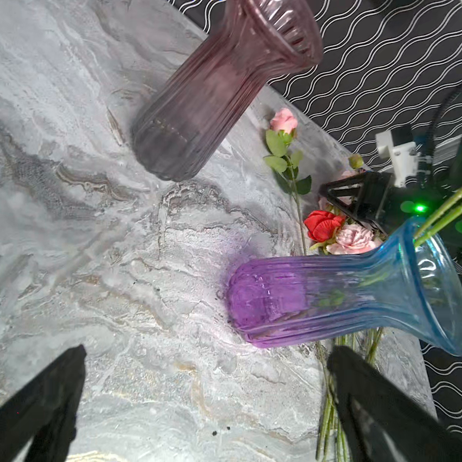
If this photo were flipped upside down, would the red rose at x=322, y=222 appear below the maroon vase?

no

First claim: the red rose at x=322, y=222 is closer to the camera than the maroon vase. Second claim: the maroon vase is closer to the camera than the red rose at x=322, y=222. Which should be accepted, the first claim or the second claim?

the second claim

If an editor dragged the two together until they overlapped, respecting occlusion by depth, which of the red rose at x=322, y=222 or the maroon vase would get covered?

the red rose

